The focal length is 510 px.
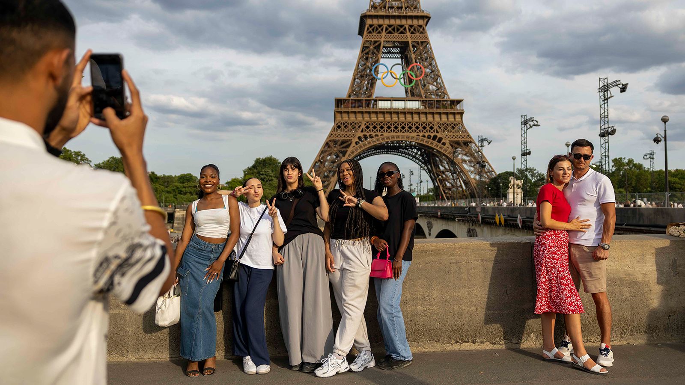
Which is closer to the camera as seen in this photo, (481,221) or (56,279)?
(56,279)

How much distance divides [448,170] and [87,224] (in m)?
55.2

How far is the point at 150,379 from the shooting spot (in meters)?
4.28

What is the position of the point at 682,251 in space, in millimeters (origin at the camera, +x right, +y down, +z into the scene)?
(3550, 620, 5328)

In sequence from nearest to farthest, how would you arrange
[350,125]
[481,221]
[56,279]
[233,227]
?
[56,279] < [233,227] < [481,221] < [350,125]

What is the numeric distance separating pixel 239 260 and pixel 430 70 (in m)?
50.8

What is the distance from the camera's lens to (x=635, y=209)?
1619 cm

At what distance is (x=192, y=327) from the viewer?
14.7 ft

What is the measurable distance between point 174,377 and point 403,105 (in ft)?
161

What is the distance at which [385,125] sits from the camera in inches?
2009

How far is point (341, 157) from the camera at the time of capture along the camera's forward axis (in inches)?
1924

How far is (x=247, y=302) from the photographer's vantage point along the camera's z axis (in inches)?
183

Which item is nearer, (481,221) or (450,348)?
(450,348)

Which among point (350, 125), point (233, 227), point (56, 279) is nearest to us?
point (56, 279)

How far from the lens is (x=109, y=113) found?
51.4 inches

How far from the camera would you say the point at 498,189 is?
185 feet

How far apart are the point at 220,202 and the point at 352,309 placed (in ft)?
5.07

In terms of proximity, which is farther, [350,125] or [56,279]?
[350,125]

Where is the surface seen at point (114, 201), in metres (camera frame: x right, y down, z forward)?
(-0.47, 0.02, 1.06)

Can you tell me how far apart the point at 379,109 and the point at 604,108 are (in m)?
19.9

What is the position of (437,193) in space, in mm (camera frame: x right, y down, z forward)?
(13007, 146, 69625)

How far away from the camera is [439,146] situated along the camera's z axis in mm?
49594

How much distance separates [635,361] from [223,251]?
3.85m
